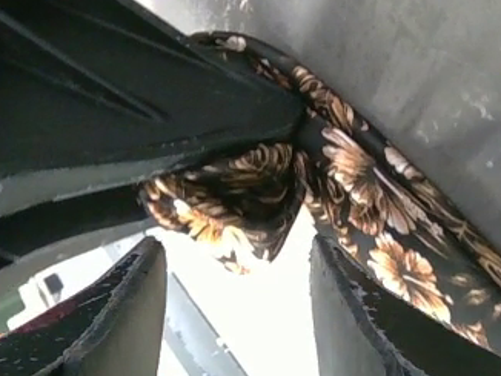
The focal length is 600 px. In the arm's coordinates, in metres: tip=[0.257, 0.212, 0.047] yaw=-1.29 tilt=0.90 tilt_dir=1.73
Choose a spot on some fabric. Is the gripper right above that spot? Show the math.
Fabric: at (368, 198)
Spot straight below the gripper: (239, 247)
Error right in the picture ≈ 0.016 m
Error up in the picture ≈ 0.014 m
Picture right, in the arm's axes = (cos(yaw), sin(yaw)) = (cos(-1.29), sin(-1.29)) = (0.277, -0.961)
Picture up, in the arm's axes = (-sin(yaw), cos(yaw)) = (0.961, 0.277)
Move = error right · picture right + error up · picture up = 0.016 · (0.277, -0.961) + 0.014 · (0.961, 0.277) = (0.018, -0.011) m
New position = tip + move = (0.257, 0.212) + (0.018, -0.011) = (0.275, 0.201) m
Length of the move = √(0.018² + (-0.011)²) = 0.021 m
Lined up (within 0.02 m)? 0.021 ≥ 0.02, so no
